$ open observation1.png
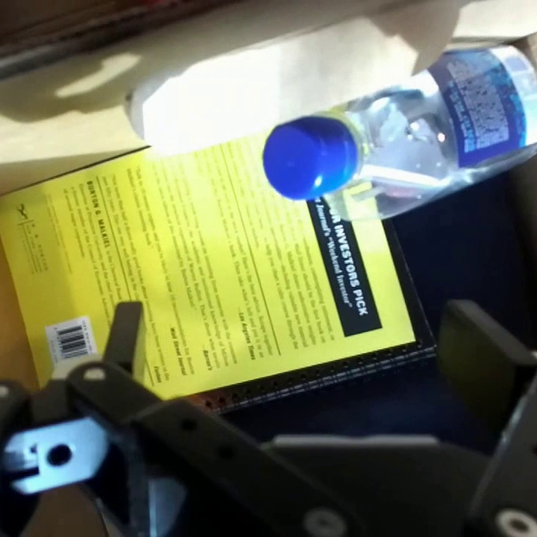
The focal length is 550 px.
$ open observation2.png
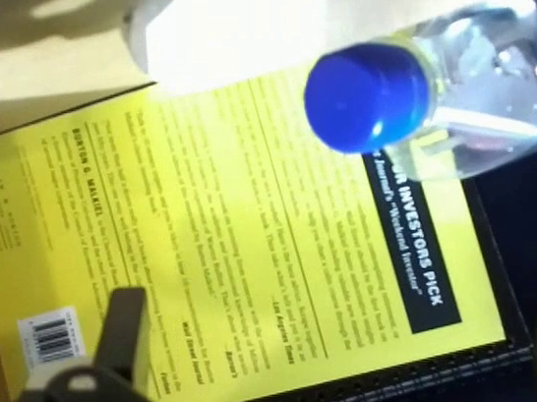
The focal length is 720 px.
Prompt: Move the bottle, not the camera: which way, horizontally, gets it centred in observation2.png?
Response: Left

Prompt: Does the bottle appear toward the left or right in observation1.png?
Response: Right

